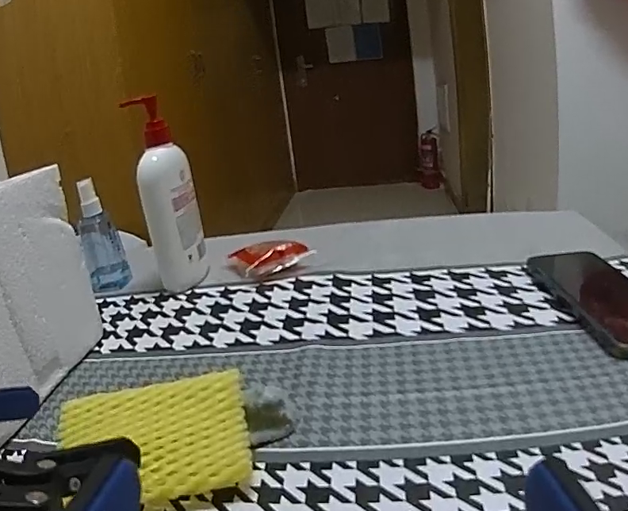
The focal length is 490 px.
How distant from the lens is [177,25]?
5.587 ft

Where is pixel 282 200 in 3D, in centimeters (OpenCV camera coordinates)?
(-21.7, -38.5, 337.1)

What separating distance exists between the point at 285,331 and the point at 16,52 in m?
1.568

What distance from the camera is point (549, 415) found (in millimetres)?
228

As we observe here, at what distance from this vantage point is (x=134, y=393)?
238 millimetres

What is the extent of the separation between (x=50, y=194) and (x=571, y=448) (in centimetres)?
37.9

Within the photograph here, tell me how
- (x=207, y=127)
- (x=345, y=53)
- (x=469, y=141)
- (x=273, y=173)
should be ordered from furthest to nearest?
(x=345, y=53)
(x=273, y=173)
(x=469, y=141)
(x=207, y=127)

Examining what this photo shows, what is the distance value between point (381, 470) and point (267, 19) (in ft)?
11.626

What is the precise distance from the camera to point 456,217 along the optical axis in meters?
0.550

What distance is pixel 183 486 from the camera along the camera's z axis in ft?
0.647

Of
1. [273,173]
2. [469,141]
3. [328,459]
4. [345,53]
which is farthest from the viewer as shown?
[345,53]

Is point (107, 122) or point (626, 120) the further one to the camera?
point (107, 122)

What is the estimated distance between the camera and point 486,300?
359 millimetres

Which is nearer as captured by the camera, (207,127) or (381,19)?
(207,127)

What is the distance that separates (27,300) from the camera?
296mm

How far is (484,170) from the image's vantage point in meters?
2.565

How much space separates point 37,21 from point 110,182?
63.1 cm

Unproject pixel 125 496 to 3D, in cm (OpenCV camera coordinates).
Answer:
(-4.3, 5.2, 9.3)

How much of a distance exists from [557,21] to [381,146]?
264.7 centimetres

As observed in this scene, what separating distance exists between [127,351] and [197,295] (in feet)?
0.318

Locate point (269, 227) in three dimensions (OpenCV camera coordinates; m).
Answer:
(-0.268, -0.174, 2.969)

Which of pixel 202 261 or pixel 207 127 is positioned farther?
pixel 207 127

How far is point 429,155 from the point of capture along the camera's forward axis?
351.1 cm
